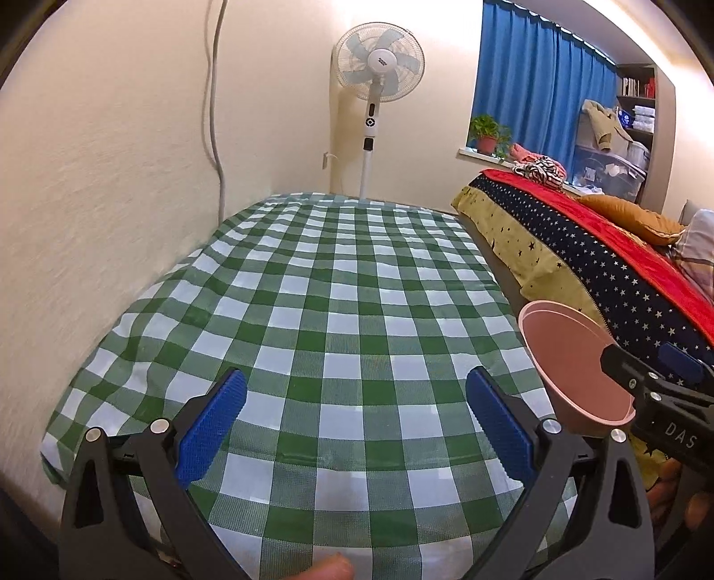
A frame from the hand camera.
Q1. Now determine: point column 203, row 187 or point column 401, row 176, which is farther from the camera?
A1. Point column 401, row 176

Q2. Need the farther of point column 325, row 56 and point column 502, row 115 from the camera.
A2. Point column 502, row 115

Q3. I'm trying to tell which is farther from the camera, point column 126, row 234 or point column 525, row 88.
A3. Point column 525, row 88

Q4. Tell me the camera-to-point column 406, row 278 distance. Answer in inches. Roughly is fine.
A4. 15 in

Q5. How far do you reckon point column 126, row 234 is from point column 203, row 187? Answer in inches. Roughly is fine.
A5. 7 in

